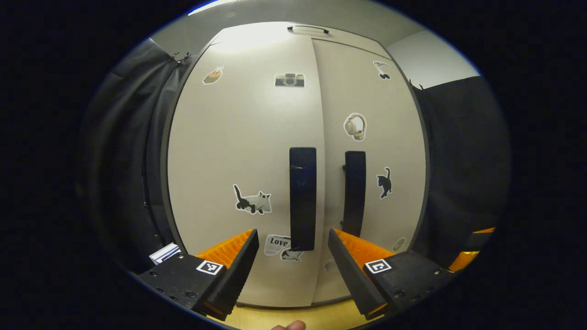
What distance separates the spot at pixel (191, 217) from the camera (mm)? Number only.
165
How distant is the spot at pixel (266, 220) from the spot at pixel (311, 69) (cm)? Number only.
27.0
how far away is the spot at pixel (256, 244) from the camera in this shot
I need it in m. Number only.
0.135
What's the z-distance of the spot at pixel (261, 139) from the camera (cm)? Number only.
17.7
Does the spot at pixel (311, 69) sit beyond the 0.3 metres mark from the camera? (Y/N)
N
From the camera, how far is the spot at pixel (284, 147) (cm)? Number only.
17.9
